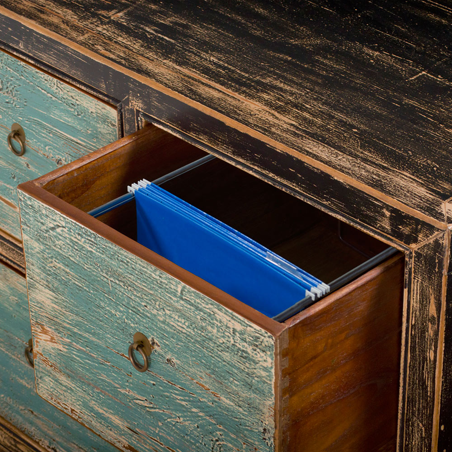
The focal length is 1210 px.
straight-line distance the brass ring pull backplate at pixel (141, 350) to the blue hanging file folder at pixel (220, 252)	0.17 metres.
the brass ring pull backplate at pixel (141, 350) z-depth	1.63 metres.
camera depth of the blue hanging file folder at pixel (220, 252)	1.68 metres.
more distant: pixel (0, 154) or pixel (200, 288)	Pixel (0, 154).
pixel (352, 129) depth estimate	1.62 metres.
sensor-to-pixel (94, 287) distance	1.65 metres.
